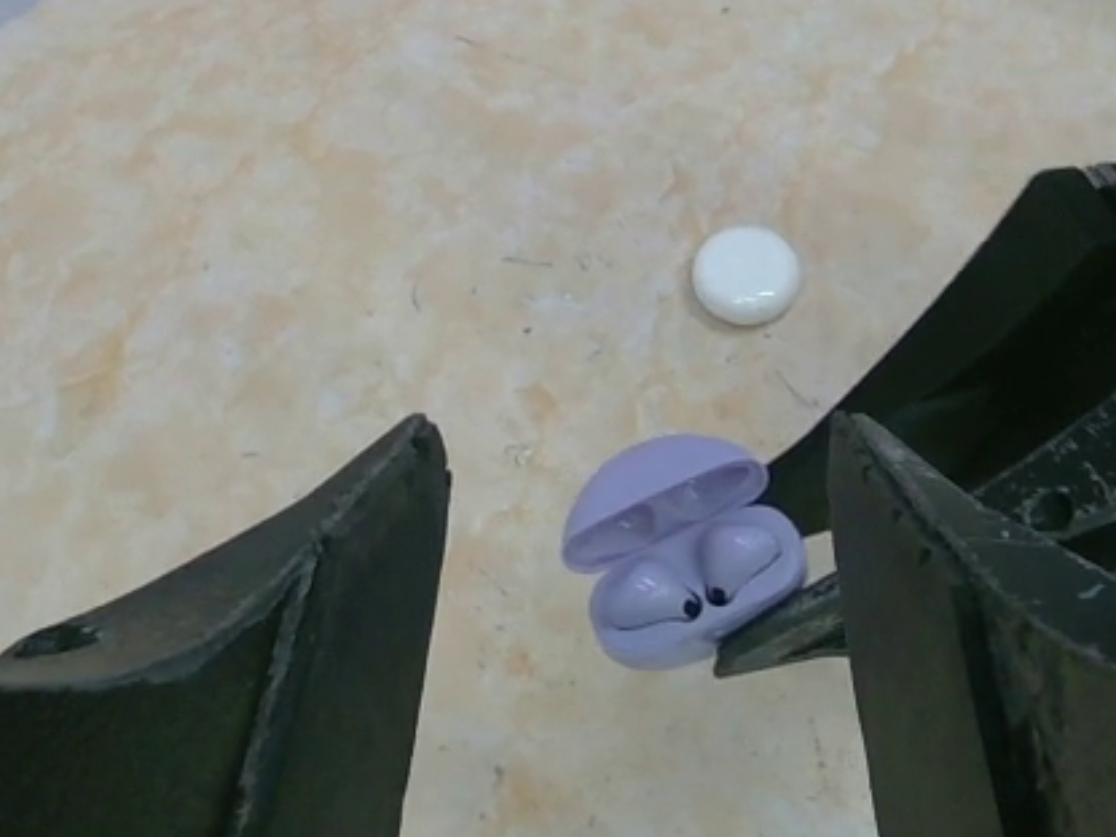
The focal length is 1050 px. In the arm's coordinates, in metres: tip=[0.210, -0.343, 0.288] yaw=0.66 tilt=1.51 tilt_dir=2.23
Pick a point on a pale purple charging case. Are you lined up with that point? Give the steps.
Pale purple charging case: at (677, 486)
Where the gripper would land if lowered vertically: (664, 647)
Gap right in the image ≈ 0.003 m
Gap up in the image ≈ 0.025 m
Image right, in the arm's axes = (cos(yaw), sin(yaw)) = (cos(0.66), sin(0.66)) = (0.790, 0.613)
Image up, in the arm's axes = (-sin(yaw), cos(yaw)) = (-0.613, 0.790)
Move = gap right × image right + gap up × image up = 0.003 × (0.790, 0.613) + 0.025 × (-0.613, 0.790) = (-0.013, 0.022) m
New position = tip + move = (0.210, -0.343) + (-0.013, 0.022) = (0.197, -0.321) m
Length of the move = √((-0.013)² + 0.022²) = 0.026 m
Lined up (within 0.02 m)? 0.026 ≥ 0.02, so no
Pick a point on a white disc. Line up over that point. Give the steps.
White disc: at (747, 277)
Where the gripper would land if lowered vertically: (664, 647)
Gap right in the image ≈ 0.033 m
Gap up in the image ≈ 0.219 m
Image right, in the arm's axes = (cos(yaw), sin(yaw)) = (cos(0.66), sin(0.66)) = (0.790, 0.613)
Image up, in the arm's axes = (-sin(yaw), cos(yaw)) = (-0.613, 0.790)
Move = gap right × image right + gap up × image up = 0.033 × (0.790, 0.613) + 0.219 × (-0.613, 0.790) = (-0.108, 0.193) m
New position = tip + move = (0.210, -0.343) + (-0.108, 0.193) = (0.102, -0.150) m
Length of the move = √((-0.108)² + 0.193²) = 0.221 m
Lined up to begin with (within 0.02 m)? 0.221 ≥ 0.02, so no
